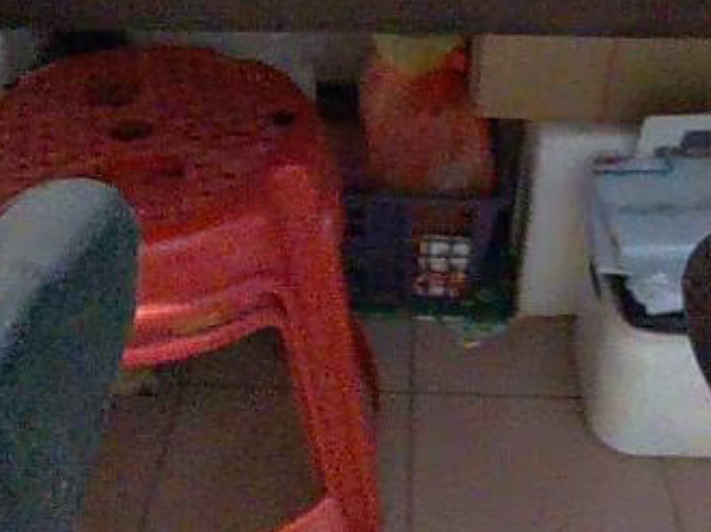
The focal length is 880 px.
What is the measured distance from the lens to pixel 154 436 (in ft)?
3.42

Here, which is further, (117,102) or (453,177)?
(453,177)

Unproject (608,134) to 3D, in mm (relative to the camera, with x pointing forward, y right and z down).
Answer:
(967, 283, -147)

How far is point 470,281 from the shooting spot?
1.15m

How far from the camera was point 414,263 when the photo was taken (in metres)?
1.13

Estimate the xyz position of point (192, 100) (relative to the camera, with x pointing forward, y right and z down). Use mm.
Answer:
(703, -132, -135)

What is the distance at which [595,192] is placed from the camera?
0.93m

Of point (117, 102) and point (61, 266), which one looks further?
point (117, 102)

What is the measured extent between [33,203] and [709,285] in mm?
75

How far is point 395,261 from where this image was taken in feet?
3.72

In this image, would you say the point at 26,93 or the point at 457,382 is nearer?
the point at 26,93

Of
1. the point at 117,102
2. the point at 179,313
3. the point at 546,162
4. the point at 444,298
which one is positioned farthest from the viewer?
the point at 444,298

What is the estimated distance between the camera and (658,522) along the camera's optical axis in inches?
37.32

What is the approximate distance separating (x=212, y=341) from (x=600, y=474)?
0.55 metres

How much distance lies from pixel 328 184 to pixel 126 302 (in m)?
0.58

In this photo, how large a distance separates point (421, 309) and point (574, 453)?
0.912 feet

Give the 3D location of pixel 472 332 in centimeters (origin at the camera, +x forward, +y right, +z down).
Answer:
(115.7, 15.3, 8.6)

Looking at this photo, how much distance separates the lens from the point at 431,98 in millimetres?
1013

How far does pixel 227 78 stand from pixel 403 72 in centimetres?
33.5

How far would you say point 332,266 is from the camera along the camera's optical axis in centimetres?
68.3

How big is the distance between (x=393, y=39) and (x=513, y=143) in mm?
198

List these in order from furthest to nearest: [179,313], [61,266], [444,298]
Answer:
[444,298]
[179,313]
[61,266]

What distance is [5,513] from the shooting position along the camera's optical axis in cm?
6.9
